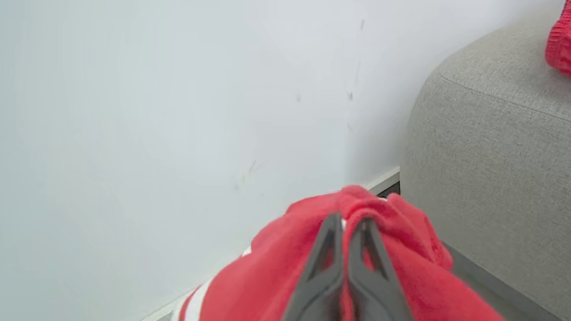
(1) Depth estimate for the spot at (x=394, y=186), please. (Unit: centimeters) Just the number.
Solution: 66.8
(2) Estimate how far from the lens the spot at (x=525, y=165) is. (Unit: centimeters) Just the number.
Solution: 34.6
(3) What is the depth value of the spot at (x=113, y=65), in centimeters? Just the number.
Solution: 39.5
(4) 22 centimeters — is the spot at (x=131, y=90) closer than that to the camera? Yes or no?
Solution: No.
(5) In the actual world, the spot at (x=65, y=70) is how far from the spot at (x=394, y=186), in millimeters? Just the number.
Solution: 512
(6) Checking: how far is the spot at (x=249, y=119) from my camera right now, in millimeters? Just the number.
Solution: 495
